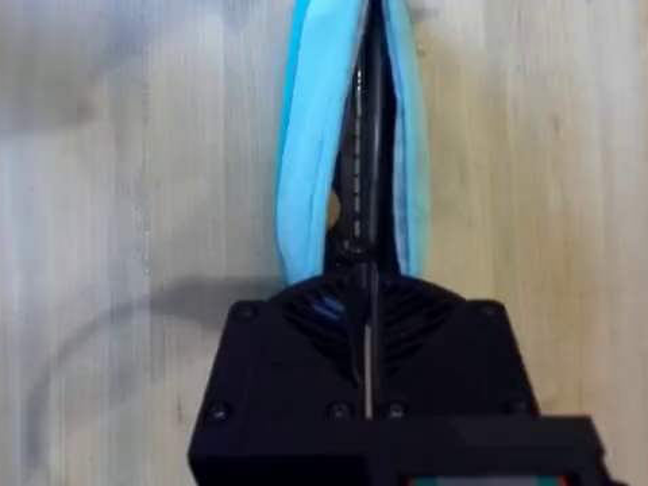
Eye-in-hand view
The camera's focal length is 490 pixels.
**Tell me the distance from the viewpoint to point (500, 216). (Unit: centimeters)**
34.3 cm.

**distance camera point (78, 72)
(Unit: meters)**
0.310 m.

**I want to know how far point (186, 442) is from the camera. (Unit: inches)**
12.2 in.

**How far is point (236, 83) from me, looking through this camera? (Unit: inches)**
12.7 in.

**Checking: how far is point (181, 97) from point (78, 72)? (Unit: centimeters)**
6.0 cm.

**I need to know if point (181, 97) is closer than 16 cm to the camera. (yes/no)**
No.

